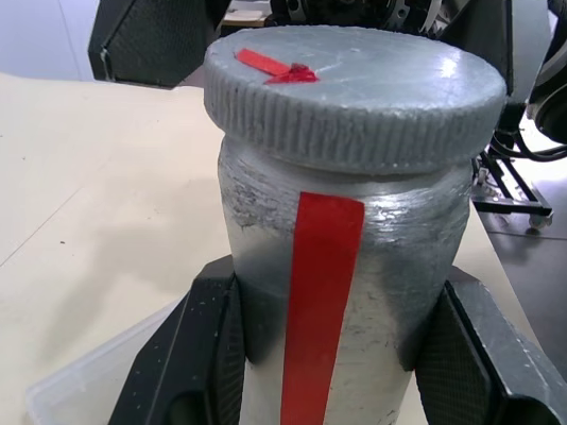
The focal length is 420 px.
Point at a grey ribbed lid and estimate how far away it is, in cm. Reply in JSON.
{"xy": [399, 103], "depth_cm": 5.5}
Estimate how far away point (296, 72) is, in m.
0.060
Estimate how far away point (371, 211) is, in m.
0.059
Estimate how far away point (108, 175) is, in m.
0.481
